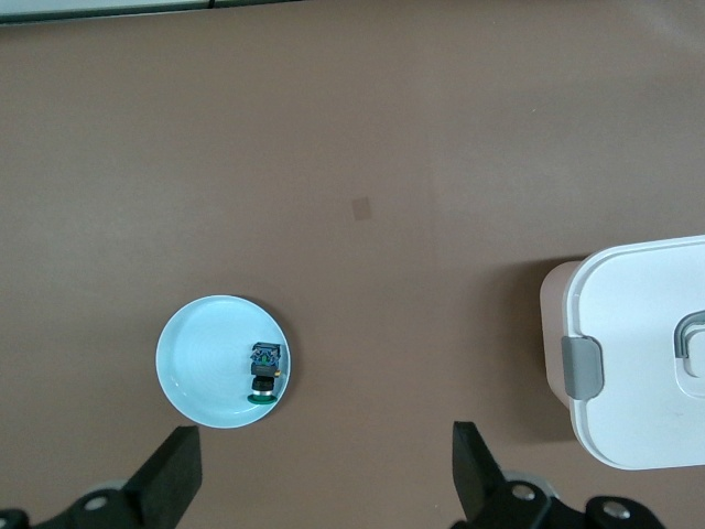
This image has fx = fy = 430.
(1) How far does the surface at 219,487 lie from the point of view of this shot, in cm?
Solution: Close to 60.7 centimetres.
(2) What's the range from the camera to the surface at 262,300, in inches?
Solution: 23.2 inches or so.
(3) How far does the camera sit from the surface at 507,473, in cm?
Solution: Estimated at 59.0 centimetres.
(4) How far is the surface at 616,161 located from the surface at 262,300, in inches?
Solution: Straight line: 20.2 inches.
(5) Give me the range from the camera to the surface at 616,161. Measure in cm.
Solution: Maybe 56.6 centimetres.
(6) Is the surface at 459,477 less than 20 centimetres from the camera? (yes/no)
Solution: yes
